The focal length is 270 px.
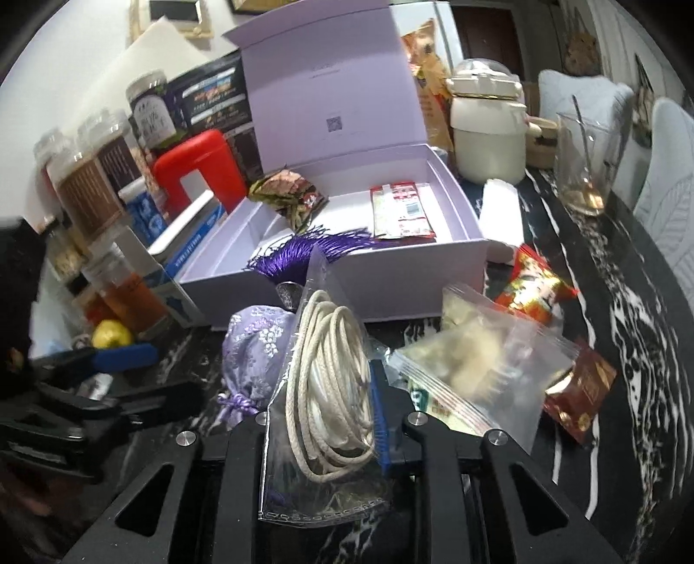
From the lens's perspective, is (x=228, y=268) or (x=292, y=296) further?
(x=228, y=268)

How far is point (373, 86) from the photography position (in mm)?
256

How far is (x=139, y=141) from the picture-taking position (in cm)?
20.4

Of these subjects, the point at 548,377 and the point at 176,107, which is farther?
the point at 176,107

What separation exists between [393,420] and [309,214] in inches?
10.47

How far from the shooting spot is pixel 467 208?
16.4 cm

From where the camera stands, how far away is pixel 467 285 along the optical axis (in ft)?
0.49

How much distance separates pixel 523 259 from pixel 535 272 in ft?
0.05

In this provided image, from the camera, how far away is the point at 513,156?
9.19 inches

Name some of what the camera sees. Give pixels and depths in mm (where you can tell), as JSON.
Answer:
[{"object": "red sachet", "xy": [401, 208], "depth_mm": 263}, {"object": "lilac pouch", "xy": [255, 343], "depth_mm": 139}, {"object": "cream pot", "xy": [486, 129], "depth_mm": 220}, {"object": "open lilac box", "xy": [412, 269], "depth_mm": 150}, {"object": "glass", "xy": [586, 165]}]

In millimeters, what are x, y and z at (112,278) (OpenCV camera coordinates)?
(-221, -17, 187)

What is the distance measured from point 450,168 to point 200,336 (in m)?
0.36

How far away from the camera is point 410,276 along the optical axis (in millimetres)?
153

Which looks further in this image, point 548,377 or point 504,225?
point 504,225

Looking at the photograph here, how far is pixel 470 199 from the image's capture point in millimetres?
269

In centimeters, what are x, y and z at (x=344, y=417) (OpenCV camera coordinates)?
(0.1, 4.9, 10.1)

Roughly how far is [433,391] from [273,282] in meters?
0.11

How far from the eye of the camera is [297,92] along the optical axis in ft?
0.90
